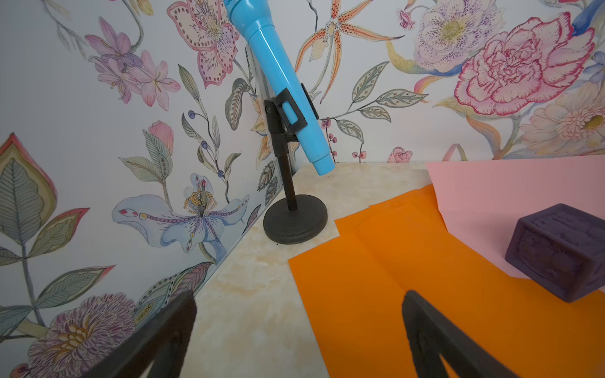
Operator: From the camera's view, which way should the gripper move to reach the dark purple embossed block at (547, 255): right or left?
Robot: Right
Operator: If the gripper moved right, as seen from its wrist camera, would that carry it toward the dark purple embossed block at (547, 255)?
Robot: Yes
